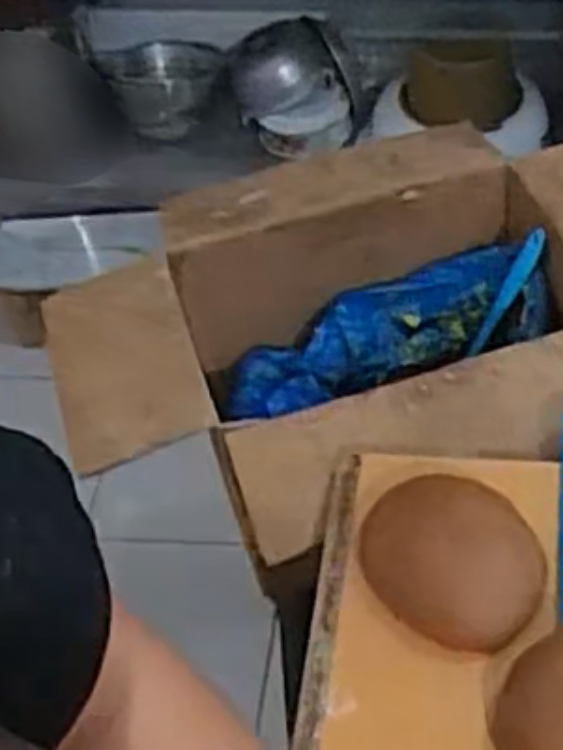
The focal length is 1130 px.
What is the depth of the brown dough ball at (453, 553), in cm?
71.8
